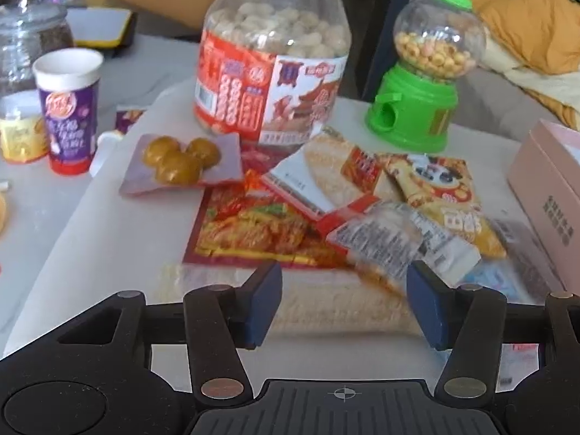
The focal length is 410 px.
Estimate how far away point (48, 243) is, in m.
0.31
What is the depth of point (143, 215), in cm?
21.6
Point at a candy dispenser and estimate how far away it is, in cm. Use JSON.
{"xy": [425, 76], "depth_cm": 36.1}
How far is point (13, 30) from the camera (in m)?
0.36
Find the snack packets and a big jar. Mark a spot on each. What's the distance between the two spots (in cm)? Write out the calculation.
Snack packets: at (370, 203), depth ~ 23.4 cm
Big jar: at (276, 49), depth ~ 27.4 cm
Gap in the image plane ~ 11.9 cm
Depth gap = 27.4 - 23.4 = 4.0 cm
Distance = sqrt(gap in the image plane**2 + depth gap**2) = sqrt(11.9**2 + 4.0**2) = 12.6 cm
